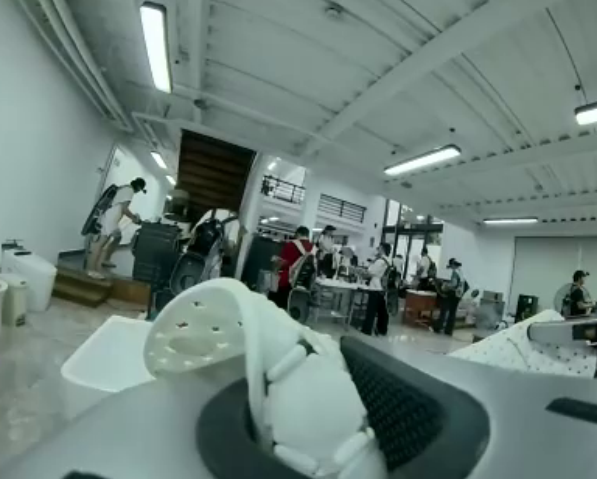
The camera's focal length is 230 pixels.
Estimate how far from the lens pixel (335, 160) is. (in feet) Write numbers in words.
thirteen feet

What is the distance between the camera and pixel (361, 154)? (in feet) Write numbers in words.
eleven feet

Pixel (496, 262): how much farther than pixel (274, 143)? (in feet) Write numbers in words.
three feet

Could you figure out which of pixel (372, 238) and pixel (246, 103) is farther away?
pixel (372, 238)

